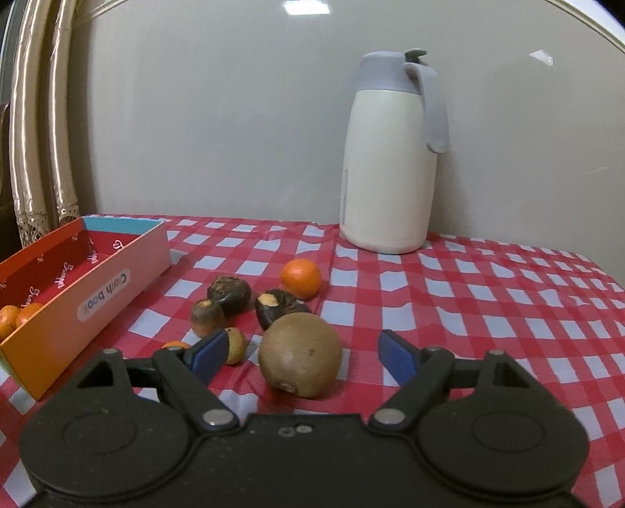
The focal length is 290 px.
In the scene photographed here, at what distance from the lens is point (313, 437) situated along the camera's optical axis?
0.05 meters

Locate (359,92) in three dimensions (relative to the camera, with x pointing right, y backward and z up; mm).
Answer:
(70, -324, 221)

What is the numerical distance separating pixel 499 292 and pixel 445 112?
215 millimetres

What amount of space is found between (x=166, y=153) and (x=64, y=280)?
337 mm

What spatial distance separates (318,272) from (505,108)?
1.445 feet

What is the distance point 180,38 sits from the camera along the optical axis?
399mm

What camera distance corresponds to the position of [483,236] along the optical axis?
0.46 meters

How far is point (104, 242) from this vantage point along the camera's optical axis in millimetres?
340

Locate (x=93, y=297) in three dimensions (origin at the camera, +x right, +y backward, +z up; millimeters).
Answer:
(-182, -203, -28)

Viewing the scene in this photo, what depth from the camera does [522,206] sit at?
1.379ft

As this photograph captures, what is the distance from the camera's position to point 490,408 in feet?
0.17

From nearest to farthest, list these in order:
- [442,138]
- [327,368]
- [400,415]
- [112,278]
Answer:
1. [400,415]
2. [327,368]
3. [112,278]
4. [442,138]

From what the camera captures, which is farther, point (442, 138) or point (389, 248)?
point (389, 248)

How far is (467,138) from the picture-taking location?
0.40 m

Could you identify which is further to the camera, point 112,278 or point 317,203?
point 317,203

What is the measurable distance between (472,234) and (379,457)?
1.705 feet

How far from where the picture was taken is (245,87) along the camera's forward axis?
0.43 metres

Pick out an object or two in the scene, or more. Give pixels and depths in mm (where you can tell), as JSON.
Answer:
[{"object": "small greenish-brown fruit", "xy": [236, 345]}, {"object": "mandarin", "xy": [300, 278], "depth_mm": 264}]
